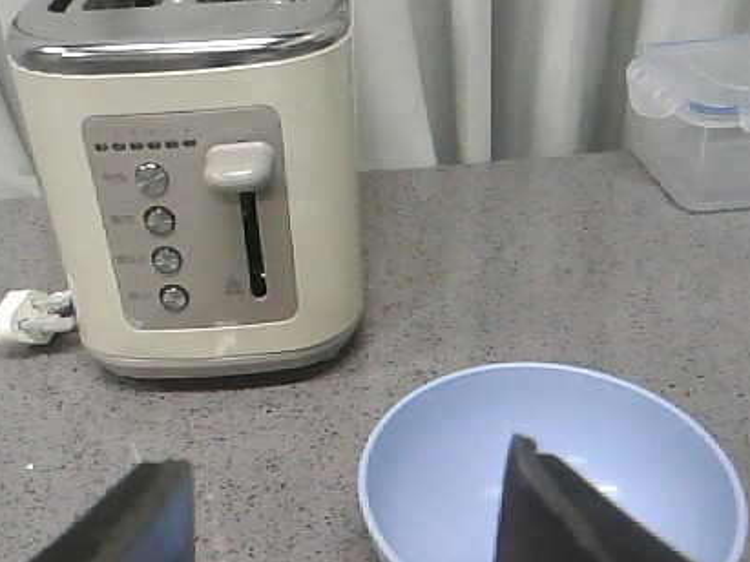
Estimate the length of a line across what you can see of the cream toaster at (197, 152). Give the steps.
Real span ≈ 14.2 cm
Edges: (36, 165), (354, 140)
Span in pixels = √((354 - 36)² + (165 - 140)²) = 319 px
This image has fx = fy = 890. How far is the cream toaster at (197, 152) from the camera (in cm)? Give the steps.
Distance = focal length × real span / span in pixels = 890 × 14.2 / 319 = 39.6 cm
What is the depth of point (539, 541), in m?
0.103
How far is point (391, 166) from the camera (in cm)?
67.4
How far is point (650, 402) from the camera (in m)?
0.355
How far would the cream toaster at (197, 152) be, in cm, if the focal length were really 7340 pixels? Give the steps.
Distance = focal length × real span / span in pixels = 7340 × 14.2 / 319 = 326.7 cm
